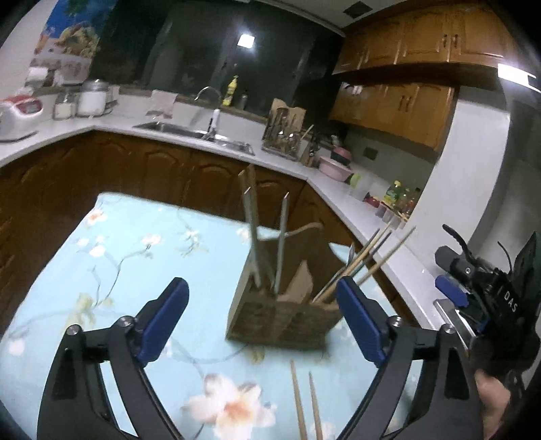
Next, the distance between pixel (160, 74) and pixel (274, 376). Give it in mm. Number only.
2096
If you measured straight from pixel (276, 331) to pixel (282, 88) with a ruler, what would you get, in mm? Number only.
1863
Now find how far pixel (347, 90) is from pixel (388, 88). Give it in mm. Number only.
546
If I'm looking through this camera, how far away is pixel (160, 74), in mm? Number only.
1348
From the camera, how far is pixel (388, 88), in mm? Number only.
931
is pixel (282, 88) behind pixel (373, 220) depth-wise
yes
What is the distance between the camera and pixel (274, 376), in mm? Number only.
234
